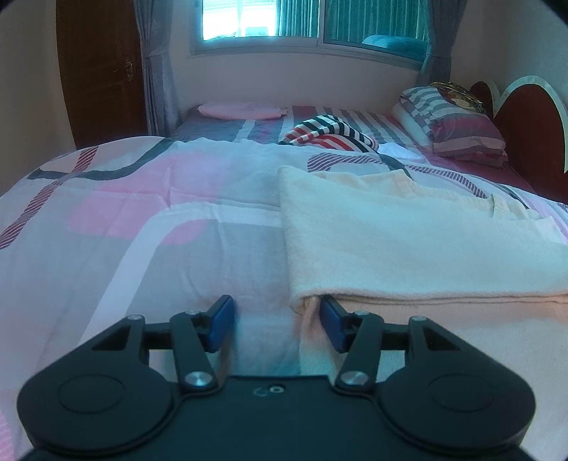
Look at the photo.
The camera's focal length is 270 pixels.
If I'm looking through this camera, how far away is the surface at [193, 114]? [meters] About 1.45m
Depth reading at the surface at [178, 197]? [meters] About 0.21m
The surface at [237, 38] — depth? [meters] About 1.35m
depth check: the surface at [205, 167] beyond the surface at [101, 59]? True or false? False
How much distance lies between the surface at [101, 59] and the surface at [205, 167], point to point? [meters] About 2.03m
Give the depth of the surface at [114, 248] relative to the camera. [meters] About 0.16m
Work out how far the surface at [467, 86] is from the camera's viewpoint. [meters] About 1.33m
